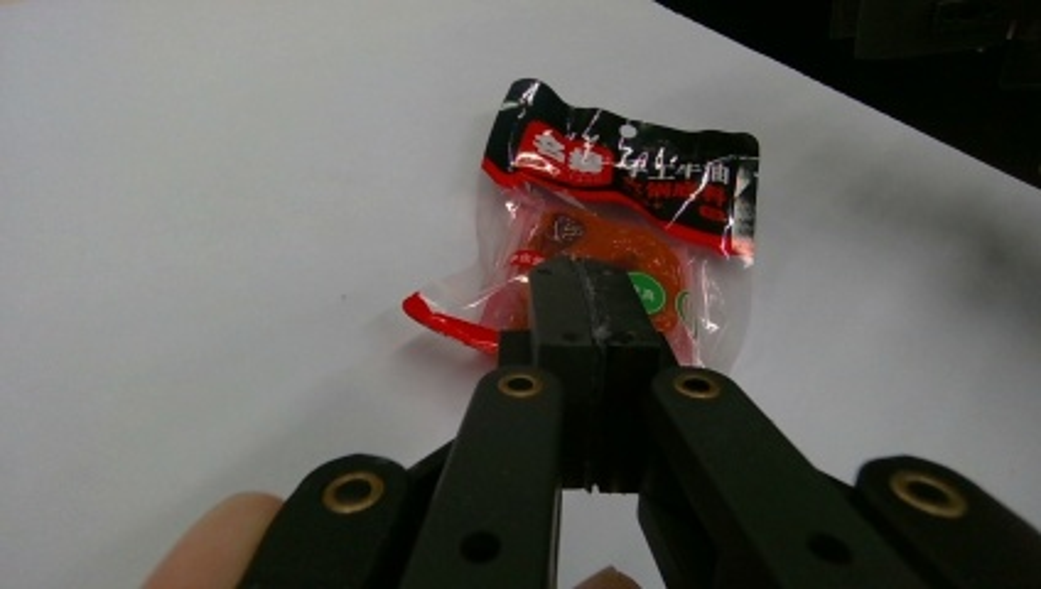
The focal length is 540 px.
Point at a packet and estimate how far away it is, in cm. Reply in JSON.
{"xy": [627, 192], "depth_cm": 22.3}
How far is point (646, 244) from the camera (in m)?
0.192
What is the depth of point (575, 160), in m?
0.236
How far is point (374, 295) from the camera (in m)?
0.184
